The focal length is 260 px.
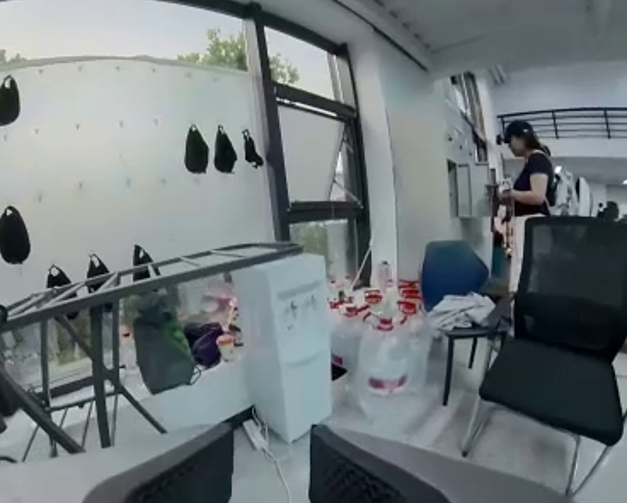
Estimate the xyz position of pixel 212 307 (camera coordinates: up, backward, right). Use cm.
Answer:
(-34.6, -151.7, -64.1)

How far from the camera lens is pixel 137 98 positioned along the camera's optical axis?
1.07 meters

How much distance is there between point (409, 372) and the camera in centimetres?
113.3

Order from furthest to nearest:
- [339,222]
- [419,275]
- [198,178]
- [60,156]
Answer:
[339,222]
[419,275]
[198,178]
[60,156]

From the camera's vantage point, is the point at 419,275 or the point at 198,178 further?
the point at 419,275

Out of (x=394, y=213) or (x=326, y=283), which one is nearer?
(x=326, y=283)

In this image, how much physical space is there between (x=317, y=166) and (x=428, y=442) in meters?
1.90

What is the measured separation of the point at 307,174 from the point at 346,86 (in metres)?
0.97

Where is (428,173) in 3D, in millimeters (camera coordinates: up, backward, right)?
(576, -1837, 829)

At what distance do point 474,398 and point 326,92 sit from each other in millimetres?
2451

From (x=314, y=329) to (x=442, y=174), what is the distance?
1444 mm

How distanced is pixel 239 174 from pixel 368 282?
1436 mm

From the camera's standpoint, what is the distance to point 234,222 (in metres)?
1.47

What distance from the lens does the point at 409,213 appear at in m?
1.99

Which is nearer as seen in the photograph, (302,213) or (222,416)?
(222,416)

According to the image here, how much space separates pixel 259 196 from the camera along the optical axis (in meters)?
1.59

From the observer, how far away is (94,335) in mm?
322

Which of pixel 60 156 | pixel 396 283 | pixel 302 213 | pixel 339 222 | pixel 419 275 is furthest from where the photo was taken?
pixel 339 222

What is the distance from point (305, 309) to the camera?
3.291 feet

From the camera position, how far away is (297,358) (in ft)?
3.15

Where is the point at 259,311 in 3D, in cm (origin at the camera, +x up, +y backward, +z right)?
(-22.7, -95.1, -20.4)

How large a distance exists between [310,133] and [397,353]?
5.361 feet

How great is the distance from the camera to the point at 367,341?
1.19m
